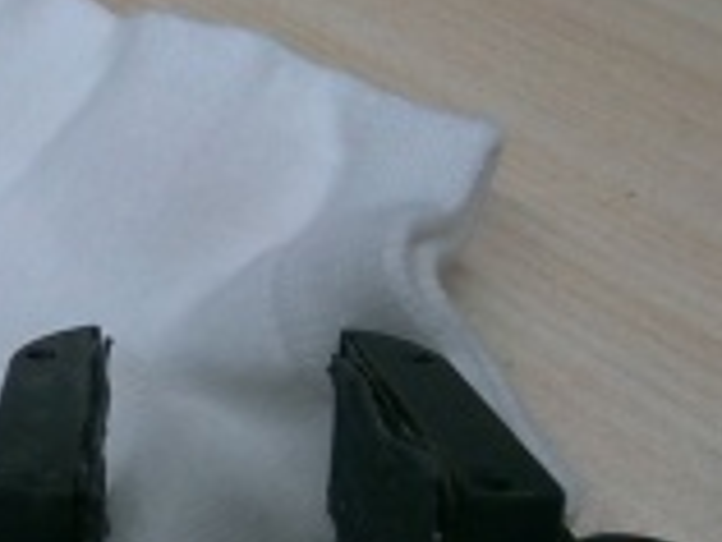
I need to know: is the spot at pixel 333,512 over 0.047 meters from the camera? Write 1 for yes and 0 for no. 1
In this picture, how far from the camera is the spot at pixel 163,80? In metres, please. Reply in plain English. The picture puts the spot at pixel 163,80 at a depth of 0.125 meters.
Which one is farther, camera-wise: the spot at pixel 315,424 or the spot at pixel 140,107? Reply in plain English. Of the two, the spot at pixel 315,424 and the spot at pixel 140,107, the farther is the spot at pixel 140,107.
camera to the spot at pixel 687,461 distance pls
In metres, please. Reply in plain English. In this image, the depth of the spot at pixel 687,461 is roughly 0.126 meters.
